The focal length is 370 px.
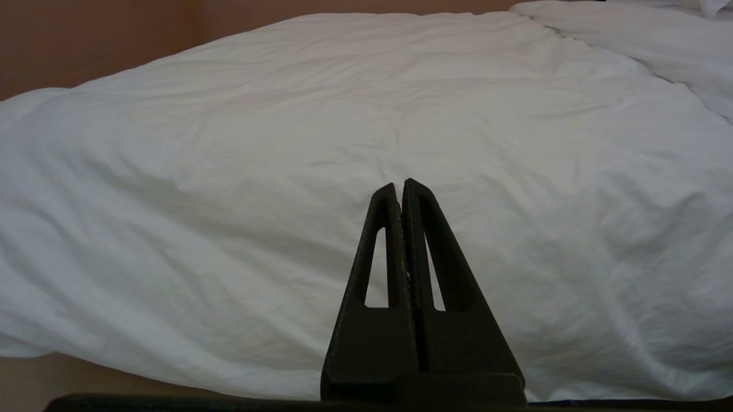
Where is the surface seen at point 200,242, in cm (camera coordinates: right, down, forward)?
(-22.6, 4.4, 49.9)

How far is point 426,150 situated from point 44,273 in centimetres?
51.3

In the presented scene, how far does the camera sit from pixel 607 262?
428 mm

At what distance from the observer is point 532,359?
463mm

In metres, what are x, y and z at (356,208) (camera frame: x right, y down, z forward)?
(-0.015, -0.002, 0.461)

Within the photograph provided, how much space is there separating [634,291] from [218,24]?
2.812m

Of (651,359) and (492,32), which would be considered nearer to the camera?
(651,359)

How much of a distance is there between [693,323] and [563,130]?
269 mm

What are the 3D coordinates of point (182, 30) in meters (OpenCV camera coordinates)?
(-1.179, -1.131, 2.341)

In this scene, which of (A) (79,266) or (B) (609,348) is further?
(A) (79,266)

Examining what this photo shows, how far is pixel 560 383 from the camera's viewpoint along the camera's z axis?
48.3 cm

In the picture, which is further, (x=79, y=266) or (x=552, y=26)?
(x=552, y=26)

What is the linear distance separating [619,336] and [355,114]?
1.411 ft

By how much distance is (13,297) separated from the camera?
1.532ft

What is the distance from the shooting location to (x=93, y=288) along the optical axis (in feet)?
1.580

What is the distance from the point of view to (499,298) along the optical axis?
43.8cm

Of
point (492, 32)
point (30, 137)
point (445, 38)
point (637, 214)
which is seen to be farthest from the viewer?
point (492, 32)

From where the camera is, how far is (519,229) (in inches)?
16.92

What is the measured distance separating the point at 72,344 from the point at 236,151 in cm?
32.1

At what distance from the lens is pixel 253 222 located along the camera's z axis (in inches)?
18.81

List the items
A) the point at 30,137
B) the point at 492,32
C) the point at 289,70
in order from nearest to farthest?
the point at 30,137
the point at 289,70
the point at 492,32

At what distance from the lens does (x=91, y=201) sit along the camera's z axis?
0.500 meters

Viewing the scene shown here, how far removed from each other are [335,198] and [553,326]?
30.0cm
